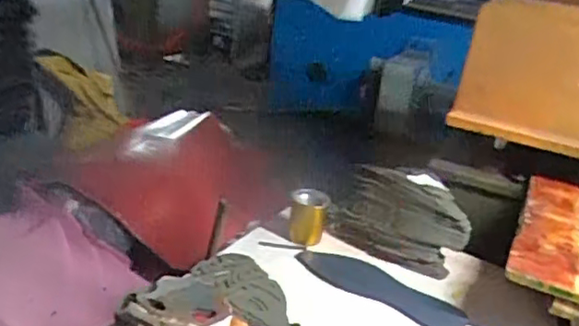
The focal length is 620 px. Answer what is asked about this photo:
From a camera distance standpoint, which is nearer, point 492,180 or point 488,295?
point 488,295

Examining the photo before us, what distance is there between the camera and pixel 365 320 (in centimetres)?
104.9

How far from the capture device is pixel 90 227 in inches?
85.64

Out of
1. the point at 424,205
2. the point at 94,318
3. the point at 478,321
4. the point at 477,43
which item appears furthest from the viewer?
the point at 94,318

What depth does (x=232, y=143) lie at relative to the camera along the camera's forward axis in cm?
257.9

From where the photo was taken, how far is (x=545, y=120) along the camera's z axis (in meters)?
1.372

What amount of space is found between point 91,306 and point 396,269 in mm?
1102

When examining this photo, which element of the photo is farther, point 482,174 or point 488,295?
point 482,174

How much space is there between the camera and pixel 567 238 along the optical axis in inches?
43.80

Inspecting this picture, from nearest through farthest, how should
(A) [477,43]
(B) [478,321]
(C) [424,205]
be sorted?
(B) [478,321]
(C) [424,205]
(A) [477,43]

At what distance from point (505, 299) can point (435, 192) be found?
233 millimetres

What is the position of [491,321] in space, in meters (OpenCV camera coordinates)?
(0.356, 0.280, 1.090)

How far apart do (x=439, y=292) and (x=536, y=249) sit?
19.4 centimetres

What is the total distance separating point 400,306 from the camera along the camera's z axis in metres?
1.122

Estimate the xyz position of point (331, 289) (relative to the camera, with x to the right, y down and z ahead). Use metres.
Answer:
(0.077, 0.233, 1.137)

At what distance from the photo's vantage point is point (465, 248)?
3.967 feet

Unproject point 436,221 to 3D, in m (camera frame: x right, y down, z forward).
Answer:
(0.282, 0.112, 1.190)

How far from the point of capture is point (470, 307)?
1.124 meters

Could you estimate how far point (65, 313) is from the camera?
1.890m

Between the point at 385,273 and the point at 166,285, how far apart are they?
456 mm

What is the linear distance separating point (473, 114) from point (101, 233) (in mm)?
1363

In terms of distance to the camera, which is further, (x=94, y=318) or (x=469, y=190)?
(x=94, y=318)

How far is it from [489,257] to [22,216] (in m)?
1.946
